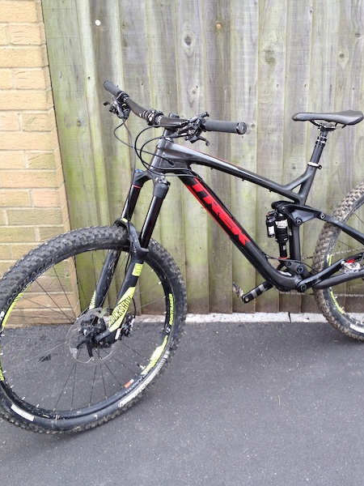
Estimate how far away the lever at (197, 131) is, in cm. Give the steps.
Endpoints: (206, 111), (206, 145)
Actual size: about 9.2 cm
Apparent size = 145 - 111 = 34 px
Focal length: about 650 px
Distance = focal length * actual size / apparent size = 650 * 9.2 / 34 = 175.9 cm
